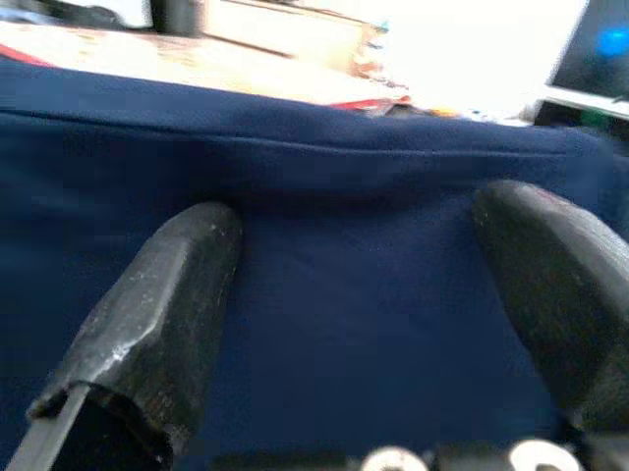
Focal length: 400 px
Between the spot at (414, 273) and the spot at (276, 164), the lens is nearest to the spot at (276, 164).
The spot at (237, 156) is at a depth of 3.5 in.
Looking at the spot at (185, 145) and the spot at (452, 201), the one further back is the spot at (452, 201).
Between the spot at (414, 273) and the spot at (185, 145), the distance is 2.7 in.
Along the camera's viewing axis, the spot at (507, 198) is 3.5 in out.
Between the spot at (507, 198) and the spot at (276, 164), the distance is 2.1 in.
